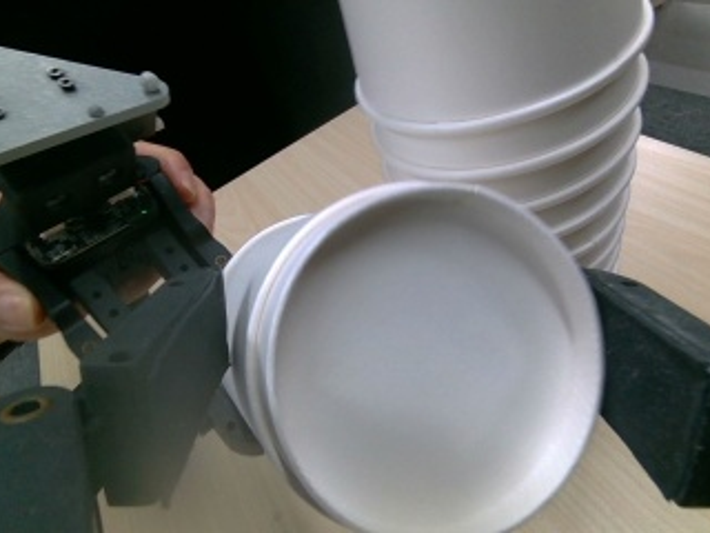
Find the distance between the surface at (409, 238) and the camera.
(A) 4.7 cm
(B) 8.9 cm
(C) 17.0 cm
B
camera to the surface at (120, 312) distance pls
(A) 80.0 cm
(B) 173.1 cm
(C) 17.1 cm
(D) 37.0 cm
C
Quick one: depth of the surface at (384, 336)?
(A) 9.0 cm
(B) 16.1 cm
A
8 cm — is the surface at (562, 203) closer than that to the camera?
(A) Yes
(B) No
B
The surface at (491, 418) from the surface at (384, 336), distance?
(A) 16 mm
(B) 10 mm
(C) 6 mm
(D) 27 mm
D
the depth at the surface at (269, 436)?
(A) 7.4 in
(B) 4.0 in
B
